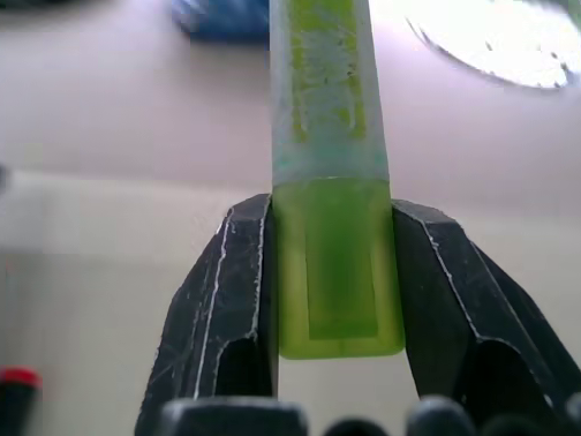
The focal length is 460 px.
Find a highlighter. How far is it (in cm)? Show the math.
Pixel: (330, 140)
Edges: (273, 137), (383, 132)
Size in the image = sqrt((383 - 273)^2 + (137 - 132)^2) = 110 px
Physical size: about 2.3 cm
Depth = focal length * physical size / size in the image = 460 * 2.3 / 110 = 9.6 cm
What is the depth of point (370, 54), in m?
0.103
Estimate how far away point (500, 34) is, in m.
0.444
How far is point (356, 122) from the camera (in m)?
0.095
